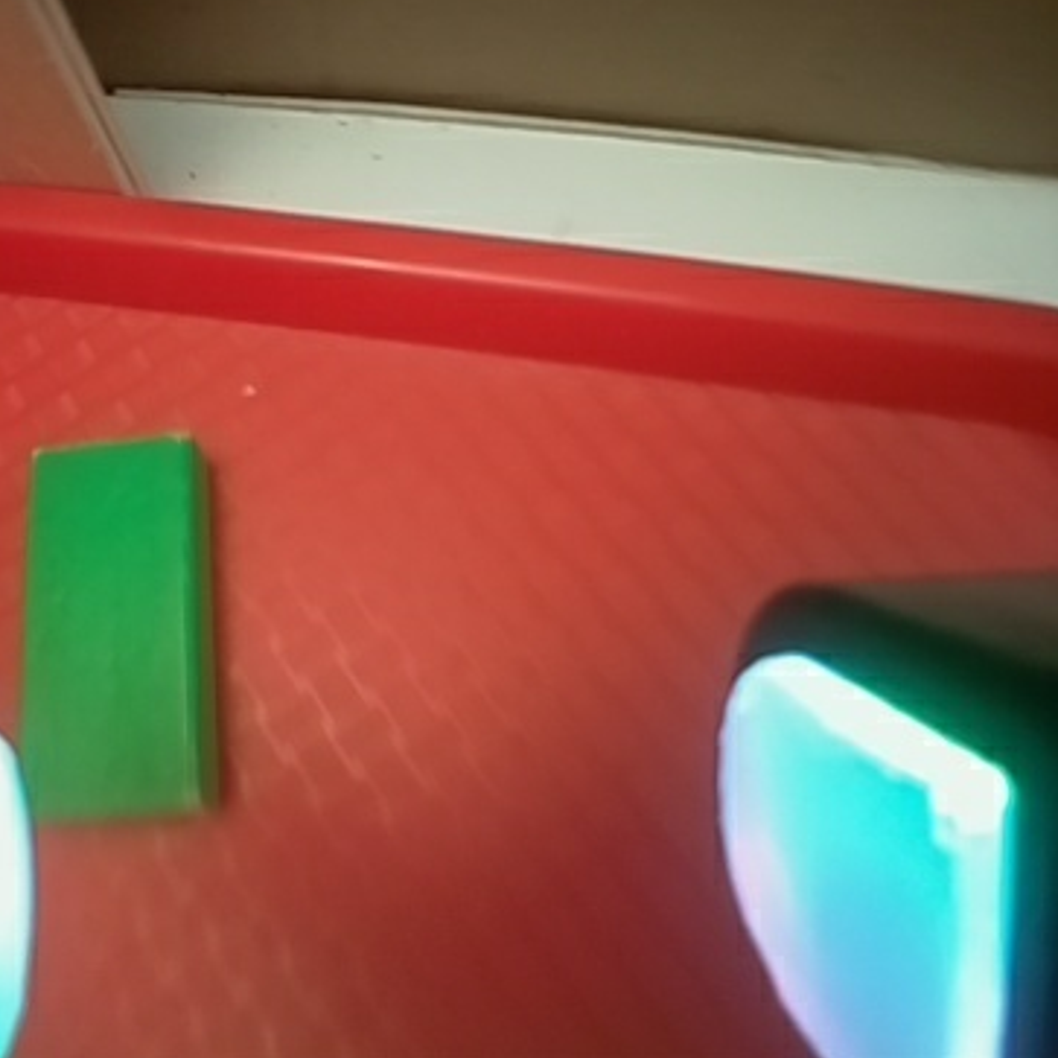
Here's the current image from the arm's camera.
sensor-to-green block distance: 16.1 cm
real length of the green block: 6.3 cm
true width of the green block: 3.2 cm
